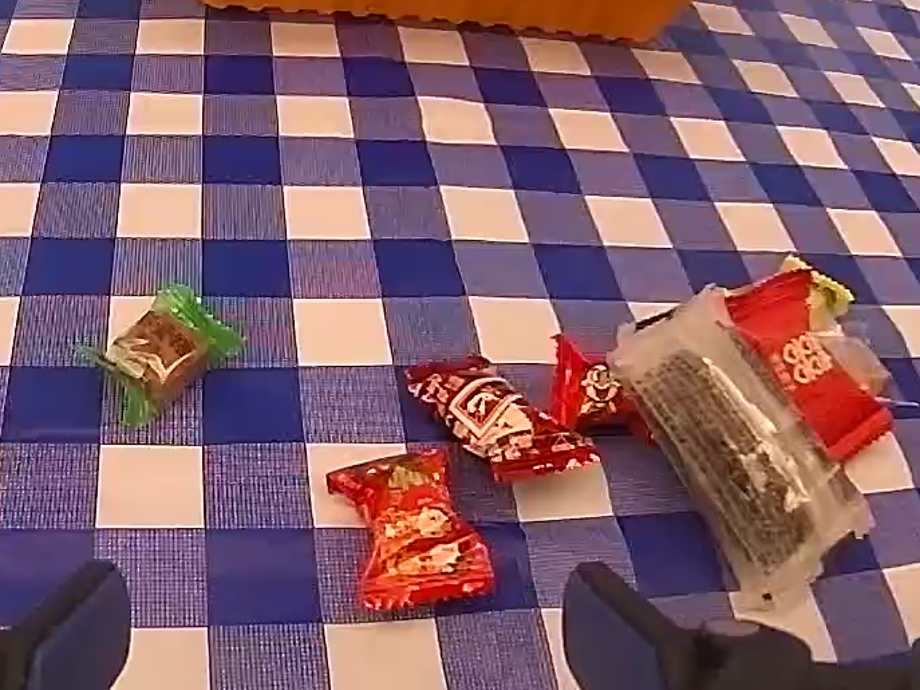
1. Suppose you stand behind the camera facing the same way. Which shoulder, right or left, is the green-wrapped candy located at x=164, y=349 farther from?
Right.
2. Splitting the photo down the middle, which half would be safe to throw away if the green-wrapped candy located at x=164, y=349 is needed, left or right?
Right.
